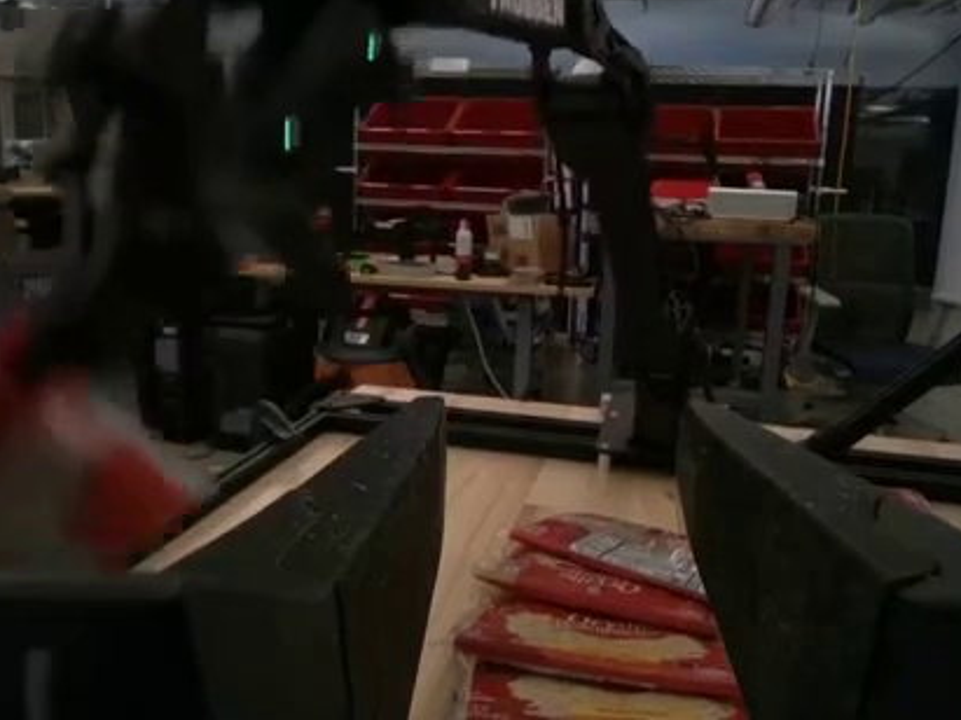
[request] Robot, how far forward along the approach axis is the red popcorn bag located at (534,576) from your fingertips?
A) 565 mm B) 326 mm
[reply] B)
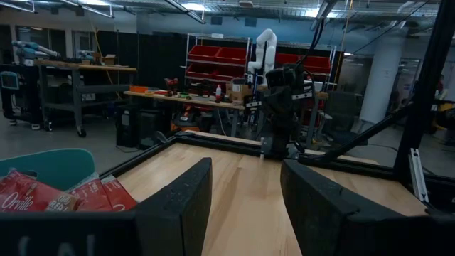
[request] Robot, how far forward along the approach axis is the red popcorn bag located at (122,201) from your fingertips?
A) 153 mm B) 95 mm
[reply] A)
